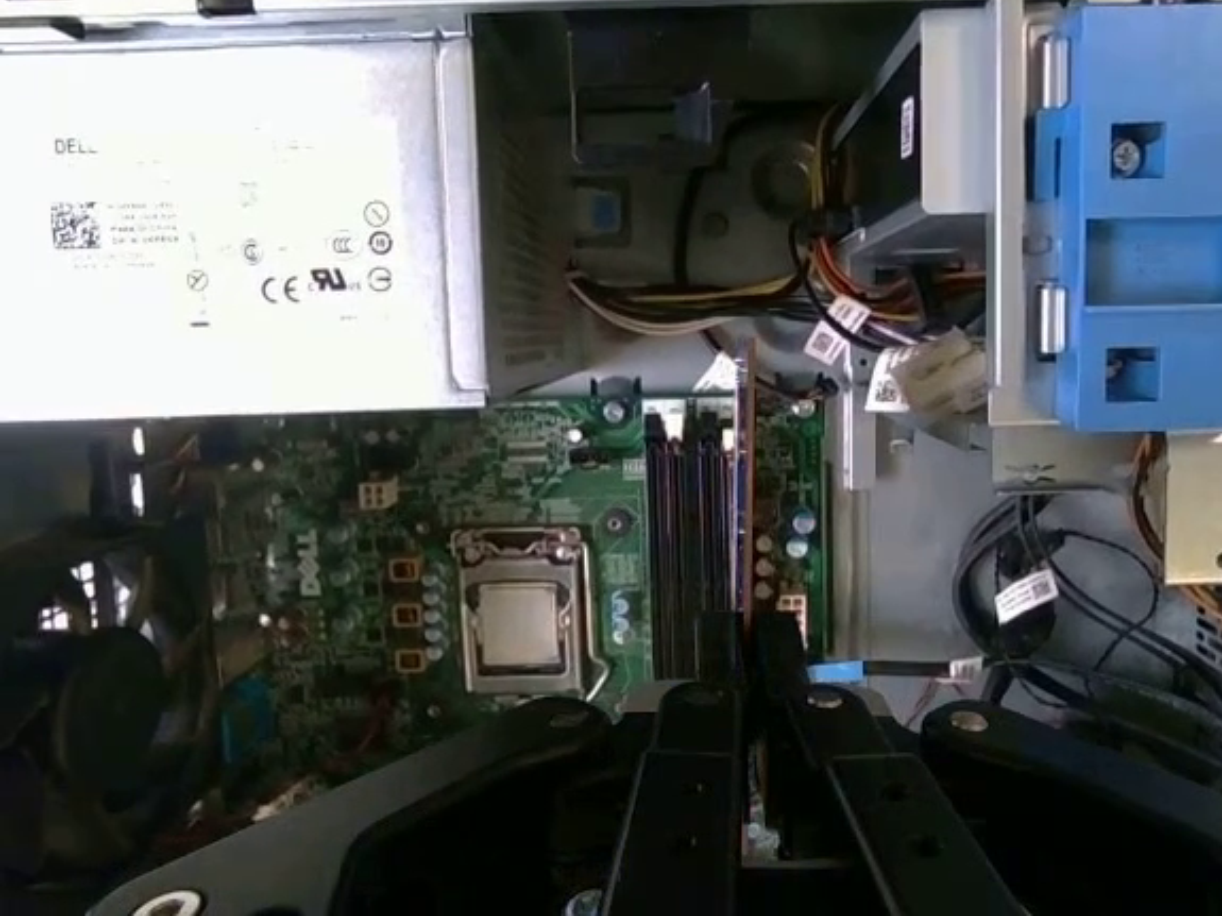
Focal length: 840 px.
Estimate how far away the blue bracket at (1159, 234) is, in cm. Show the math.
Physical size ≈ 8.1 cm
Endpoints: (1159, 5), (1159, 430)
Apparent size = 430 − 5 = 425 px
Distance = focal length × physical size / apparent size = 840 × 8.1 / 425 = 16.0 cm
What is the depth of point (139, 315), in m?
0.178
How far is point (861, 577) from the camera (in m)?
0.344
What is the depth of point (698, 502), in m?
0.318
